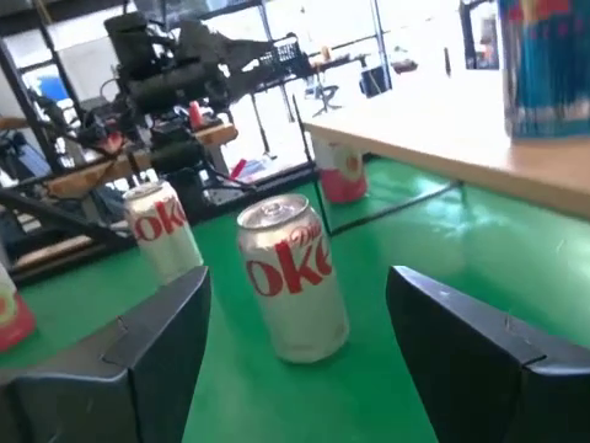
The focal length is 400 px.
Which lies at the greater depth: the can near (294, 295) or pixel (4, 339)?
pixel (4, 339)
